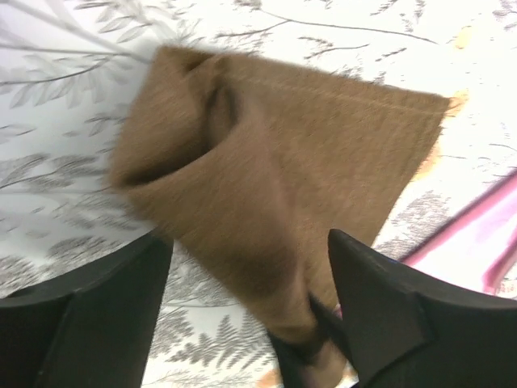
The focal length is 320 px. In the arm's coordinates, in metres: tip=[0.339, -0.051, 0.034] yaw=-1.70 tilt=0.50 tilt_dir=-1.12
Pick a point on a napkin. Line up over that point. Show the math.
Napkin: pixel (275, 162)
Where the gripper would land: (249, 235)
Error right in the image ≈ 0.017 m
Error up in the image ≈ 0.029 m
Image right, in the arm's axes = (cos(yaw), sin(yaw)) = (cos(-1.70), sin(-1.70)) = (-0.129, -0.992)
Image up, in the arm's axes = (-sin(yaw), cos(yaw)) = (0.992, -0.129)
Move = error right × image right + error up × image up = 0.017 × (-0.129, -0.992) + 0.029 × (0.992, -0.129) = (0.027, -0.021) m
New position = tip + move = (0.339, -0.051) + (0.027, -0.021) = (0.366, -0.072) m
Distance to move = √(0.027² + (-0.021)²) = 0.034 m
Lined up before moving (within 0.02 m)? 0.034 ≥ 0.02, so no
